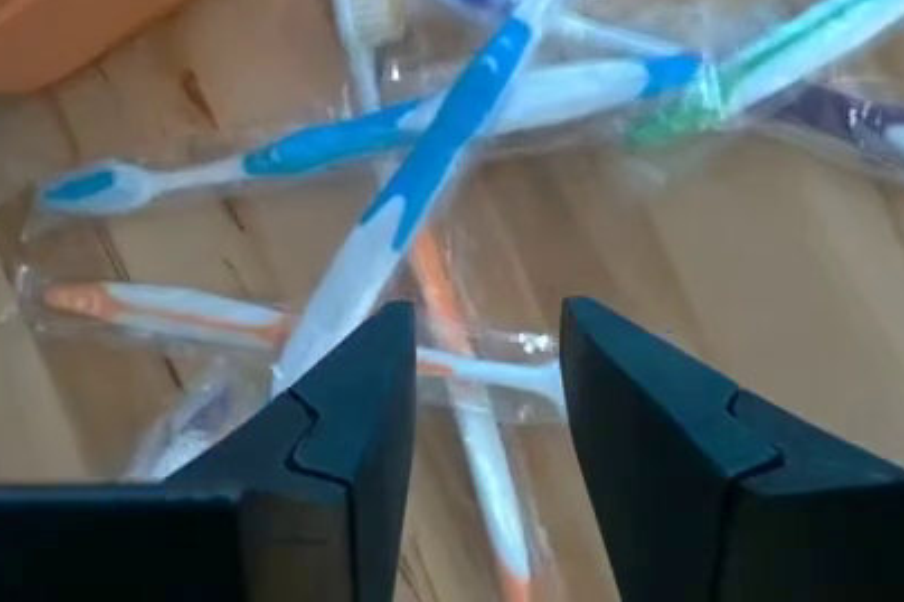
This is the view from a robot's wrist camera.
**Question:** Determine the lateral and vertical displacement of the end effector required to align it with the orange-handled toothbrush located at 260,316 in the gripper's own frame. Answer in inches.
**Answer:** The sideways and vertical offset from the gripper's axis to the orange-handled toothbrush located at 260,316 is 2.3 in to the left and 1.9 in down.

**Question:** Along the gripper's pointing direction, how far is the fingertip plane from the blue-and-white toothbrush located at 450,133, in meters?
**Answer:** 0.068 m.

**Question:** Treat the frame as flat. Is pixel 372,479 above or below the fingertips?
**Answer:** In the frame, pixel 372,479 is below the fingertips.

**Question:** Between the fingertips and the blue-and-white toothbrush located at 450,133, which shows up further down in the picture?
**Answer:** The fingertips are further down in the picture.

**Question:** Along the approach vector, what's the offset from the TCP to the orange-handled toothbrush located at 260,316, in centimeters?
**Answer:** Looks like 8.7 cm.

